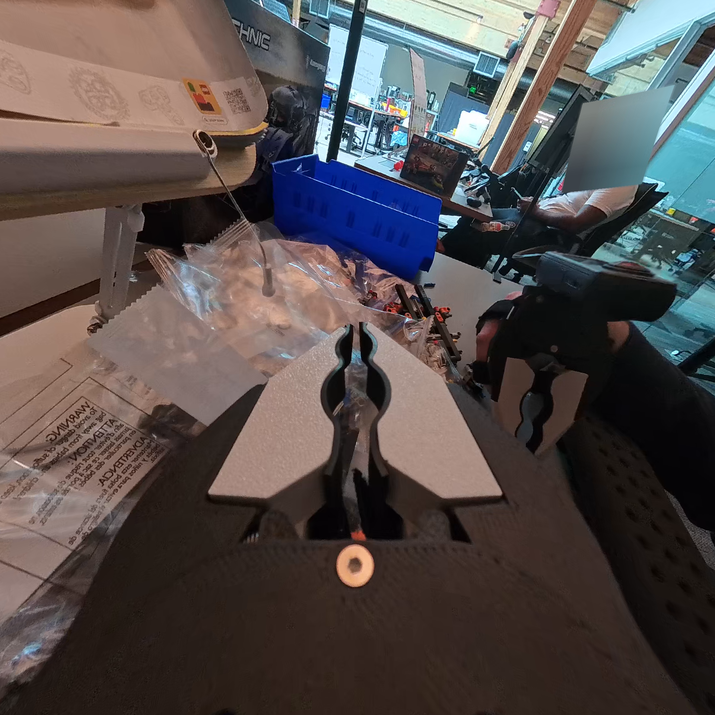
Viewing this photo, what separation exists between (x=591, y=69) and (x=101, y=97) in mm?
7348

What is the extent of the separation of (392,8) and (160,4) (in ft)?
23.153

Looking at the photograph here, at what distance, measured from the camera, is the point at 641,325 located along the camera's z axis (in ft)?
9.643

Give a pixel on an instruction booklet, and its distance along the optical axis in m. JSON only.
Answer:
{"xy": [116, 89], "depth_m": 0.132}

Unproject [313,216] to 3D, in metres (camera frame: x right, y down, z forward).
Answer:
(-0.074, -0.235, 0.501)

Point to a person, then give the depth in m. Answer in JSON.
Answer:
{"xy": [572, 209], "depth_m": 1.692}

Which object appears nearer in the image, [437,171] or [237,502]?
[237,502]

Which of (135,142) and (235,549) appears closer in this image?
(235,549)

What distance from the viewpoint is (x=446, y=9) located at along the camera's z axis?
15.433 ft

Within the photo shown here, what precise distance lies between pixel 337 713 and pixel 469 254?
2194mm

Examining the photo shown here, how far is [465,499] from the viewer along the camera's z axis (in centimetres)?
6.3

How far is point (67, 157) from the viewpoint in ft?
0.356

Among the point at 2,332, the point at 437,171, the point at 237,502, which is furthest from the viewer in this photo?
the point at 437,171

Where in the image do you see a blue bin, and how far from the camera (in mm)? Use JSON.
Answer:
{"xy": [356, 209], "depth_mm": 474}

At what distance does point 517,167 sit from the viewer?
95.85 inches

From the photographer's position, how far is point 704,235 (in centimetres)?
325.4

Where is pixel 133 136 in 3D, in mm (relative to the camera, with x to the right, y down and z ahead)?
(-94, -93, 126)

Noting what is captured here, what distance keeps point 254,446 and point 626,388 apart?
40.0 cm

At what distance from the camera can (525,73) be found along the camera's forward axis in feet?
15.856

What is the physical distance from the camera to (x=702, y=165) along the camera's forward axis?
9.161 feet
